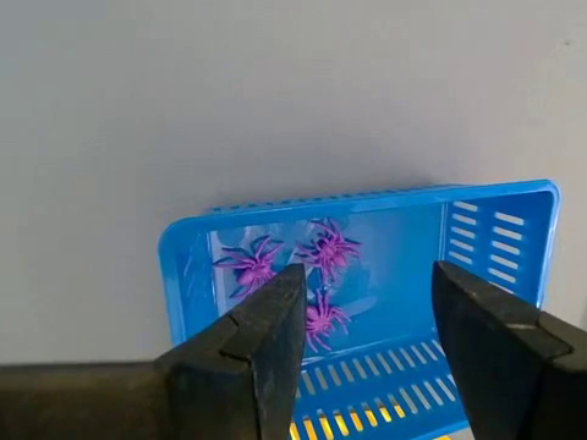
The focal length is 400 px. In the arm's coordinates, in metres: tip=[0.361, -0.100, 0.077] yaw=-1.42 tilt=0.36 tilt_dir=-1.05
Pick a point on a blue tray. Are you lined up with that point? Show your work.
Blue tray: at (368, 238)
Spot straight below the gripper: (294, 221)
Error right in the picture: about 0.038 m
Error up in the picture: about -0.013 m
Picture right, in the arm's axes = (cos(yaw), sin(yaw)) = (cos(-1.42), sin(-1.42)) = (0.150, -0.989)
Picture up, in the arm's axes = (-sin(yaw), cos(yaw)) = (0.989, 0.150)
Move = error right * picture right + error up * picture up = 0.038 * (0.150, -0.989) + (-0.013) * (0.989, 0.150) = (-0.007, -0.040) m
Goal = tip + move = (0.361, -0.100) + (-0.007, -0.040) = (0.354, -0.140) m
Distance to move = sqrt((-0.007)^2 + (-0.040)^2) = 0.041 m
Lined up (within 0.02 m)? 0.041 >= 0.02, so no
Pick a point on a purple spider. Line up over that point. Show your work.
Purple spider: at (251, 263)
Spot straight below the gripper: (294, 221)
Error right in the picture: about -0.020 m
Error up in the picture: about -0.018 m
Picture right, in the arm's axes = (cos(yaw), sin(yaw)) = (cos(-1.42), sin(-1.42)) = (0.150, -0.989)
Picture up, in the arm's axes = (-sin(yaw), cos(yaw)) = (0.989, 0.150)
Move = error right * picture right + error up * picture up = -0.020 * (0.150, -0.989) + (-0.018) * (0.989, 0.150) = (-0.021, 0.017) m
Goal = tip + move = (0.361, -0.100) + (-0.021, 0.017) = (0.340, -0.083) m
Distance to move = sqrt((-0.021)^2 + 0.017^2) = 0.027 m
Lined up before the move (within 0.02 m)? 0.027 >= 0.02, so no
